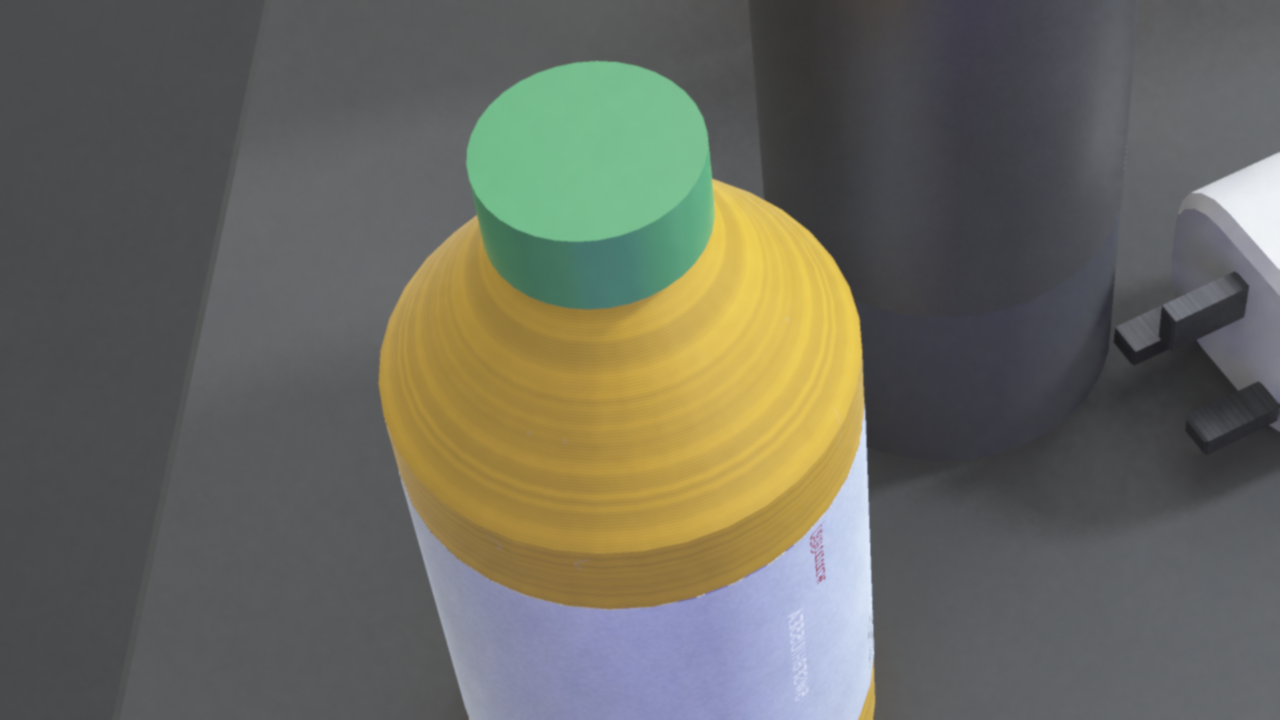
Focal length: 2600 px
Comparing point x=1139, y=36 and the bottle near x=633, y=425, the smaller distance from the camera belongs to the bottle near x=633, y=425.
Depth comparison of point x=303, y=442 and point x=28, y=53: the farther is point x=28, y=53.
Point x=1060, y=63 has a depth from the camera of 378 mm.
